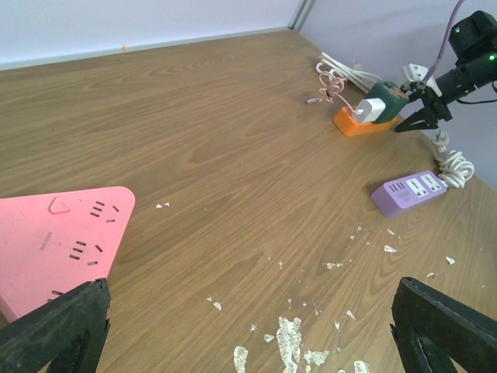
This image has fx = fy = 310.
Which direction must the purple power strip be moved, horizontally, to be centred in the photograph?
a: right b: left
b
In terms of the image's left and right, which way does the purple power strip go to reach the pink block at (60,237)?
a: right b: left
b
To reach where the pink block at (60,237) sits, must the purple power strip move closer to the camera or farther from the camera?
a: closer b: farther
a
